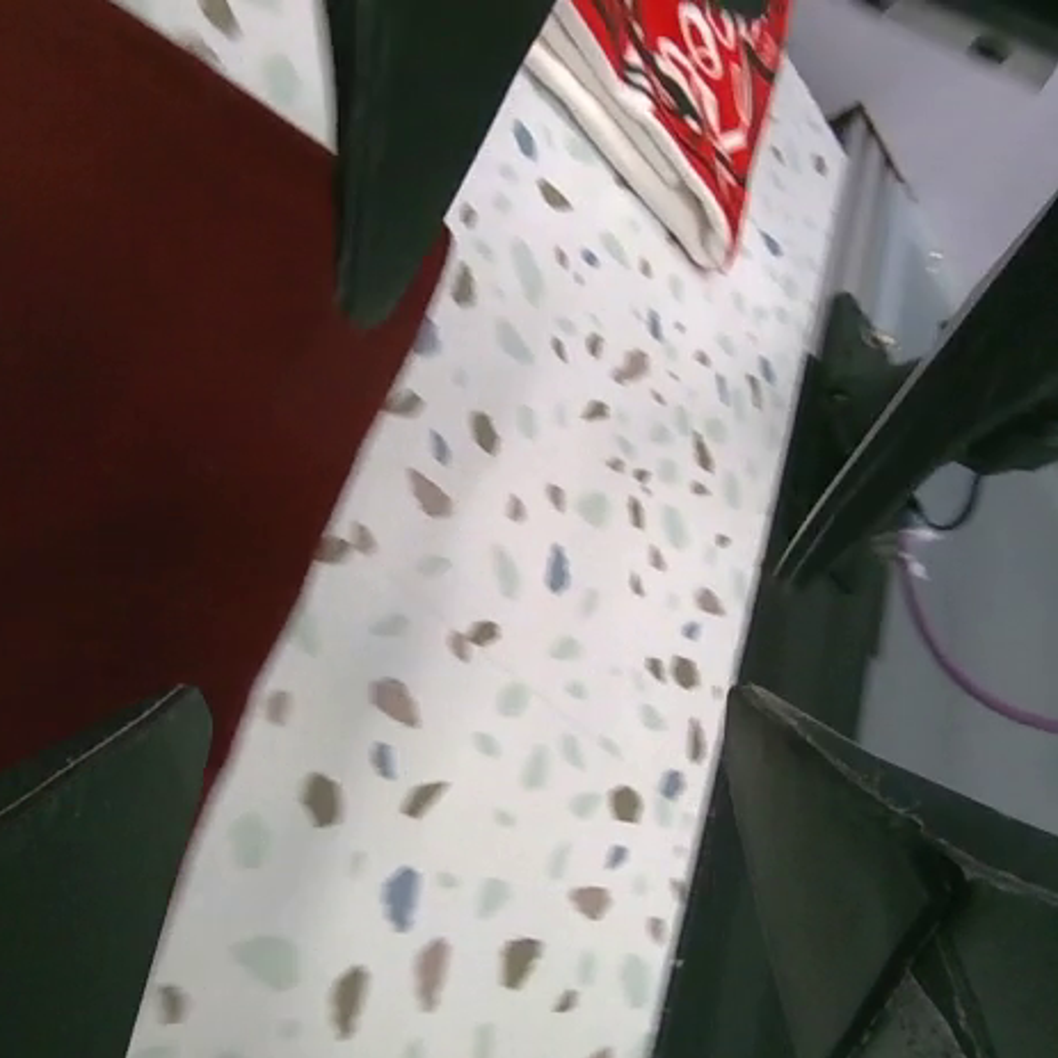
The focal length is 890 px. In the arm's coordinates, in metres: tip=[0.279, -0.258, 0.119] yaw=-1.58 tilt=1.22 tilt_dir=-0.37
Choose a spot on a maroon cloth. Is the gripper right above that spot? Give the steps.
Maroon cloth: pixel (71, 389)
Going straight down, the gripper lands at: (164, 722)
Offset right in the image ≈ -0.033 m
Offset up in the image ≈ 0.081 m
Image right, in the arm's axes = (cos(yaw), sin(yaw)) = (cos(-1.58), sin(-1.58)) = (-0.009, -1.000)
Image up, in the arm's axes = (-sin(yaw), cos(yaw)) = (1.000, -0.009)
Move = offset right × image right + offset up × image up = -0.033 × (-0.009, -1.000) + 0.081 × (1.000, -0.009) = (0.081, 0.032) m
Target = tip + move = (0.279, -0.258) + (0.081, 0.032) = (0.360, -0.226) m
Length of the move = √(0.081² + 0.032²) = 0.087 m
Lined up (within 0.02 m)? 0.087 ≥ 0.02, so no
